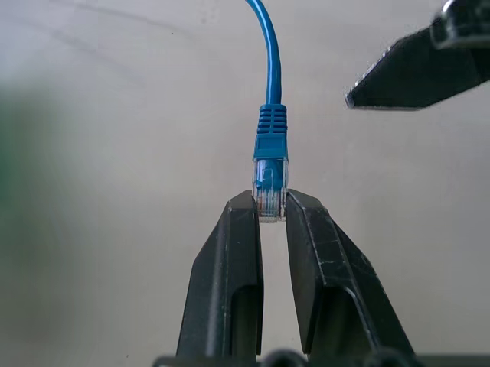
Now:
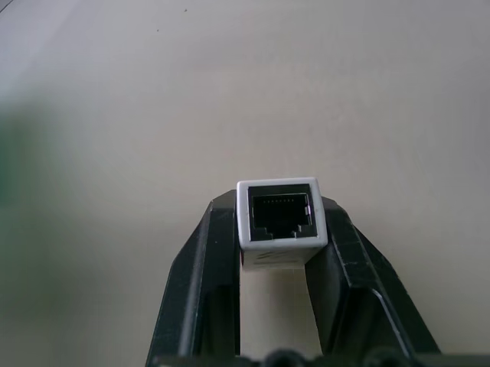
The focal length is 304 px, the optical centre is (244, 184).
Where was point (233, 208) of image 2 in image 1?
on the gripper
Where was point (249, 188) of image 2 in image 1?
moved
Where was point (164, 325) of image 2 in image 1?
on the gripper
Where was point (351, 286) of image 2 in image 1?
on the gripper
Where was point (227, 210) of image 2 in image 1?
on the gripper
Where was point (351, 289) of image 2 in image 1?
on the gripper
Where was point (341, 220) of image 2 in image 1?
on the gripper
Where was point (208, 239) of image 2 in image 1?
on the gripper
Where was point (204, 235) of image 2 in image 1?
on the gripper
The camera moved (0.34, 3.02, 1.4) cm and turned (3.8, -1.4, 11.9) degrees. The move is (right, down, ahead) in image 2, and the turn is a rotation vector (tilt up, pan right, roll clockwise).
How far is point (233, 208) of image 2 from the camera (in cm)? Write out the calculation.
In image 1: it moves with the camera, so can't triangulate
Depth ≈ 8.0 cm
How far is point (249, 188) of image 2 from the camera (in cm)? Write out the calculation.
In image 1: it moved, so can't triangulate
Depth ≈ 7.8 cm
